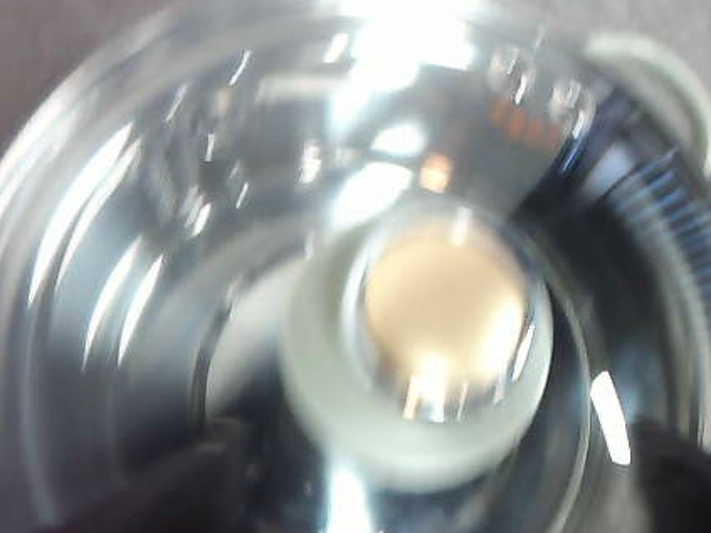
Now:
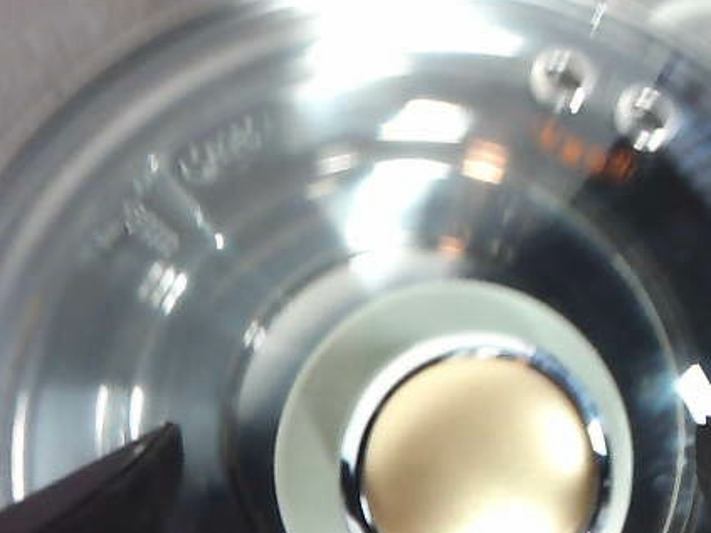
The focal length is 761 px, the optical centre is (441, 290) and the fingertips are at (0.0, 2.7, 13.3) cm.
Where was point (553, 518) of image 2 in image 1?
[493, 351]
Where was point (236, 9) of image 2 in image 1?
out of view
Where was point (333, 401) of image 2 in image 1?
[333, 274]
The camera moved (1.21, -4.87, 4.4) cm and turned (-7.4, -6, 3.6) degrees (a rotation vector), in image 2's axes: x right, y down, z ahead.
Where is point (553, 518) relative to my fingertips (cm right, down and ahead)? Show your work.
Match in image 1: (493, 351)
Lens distortion: small
Corrected for the turn = (493, 351) rotated by (7.4, 6, -3.6) degrees = (575, 247)
Parallax in y = 247 - 518 = -271 px
Pixels from centre = 247 - 290 = -43 px
Depth = (focal length * move down - pixels from centre * move ahead) / parallax = (761 * (-4.87) - (-43) * 4.4) / (-271) = (-3706.07 - (-189.2)) / (-271) = -3516.87 / (-271) = 13.0 cm
Right of the camera = (x - centre x) * depth / focal length = (553 - 441) * 13.0 / 761 = 1.9 cm
Down from the camera = (y - centre y) * depth / focal length = (518 - 290) * 13.0 / 761 = 3.9 cm
Offset = (right, down, depth) - fingertips = (1.9, 3.9, 13.0) - (0.0, 2.7, 13.3) = (1.9, 1.2, -0.3) cm
If I closed now, would that point be between the fingertips? maybe
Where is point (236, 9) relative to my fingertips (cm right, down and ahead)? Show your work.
Match in image 1: out of view, so can't triangulate
Estimated depth ~ 18.9 cm
Right of the camera = (x - centre x) * depth / focal length = (236 - 441) * 18.9 / 761 = -5.1 cm
Down from the camera = (y - centre y) * depth / focal length = (9 - 290) * 18.9 / 761 = -7.0 cm
Offset = (right, down, depth) - fingertips = (-5.1, -7.0, 18.9) - (0.0, 2.7, 13.3) = (-5.1, -9.7, 5.6) cm
If I closed now, would that point be between the fingertips? no
